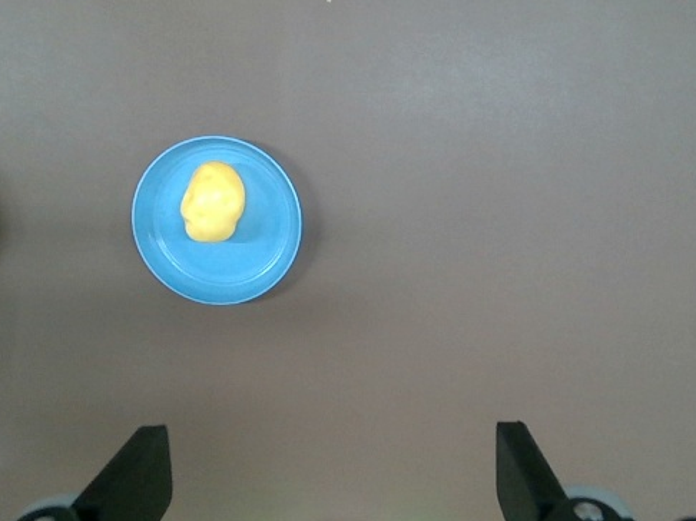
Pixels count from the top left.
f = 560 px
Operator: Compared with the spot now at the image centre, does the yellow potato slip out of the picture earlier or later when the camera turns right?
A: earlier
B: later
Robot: A: earlier
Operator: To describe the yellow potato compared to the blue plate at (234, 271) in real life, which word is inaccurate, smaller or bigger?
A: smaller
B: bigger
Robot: B: bigger
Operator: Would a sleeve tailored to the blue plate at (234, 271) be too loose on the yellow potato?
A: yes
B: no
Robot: A: yes
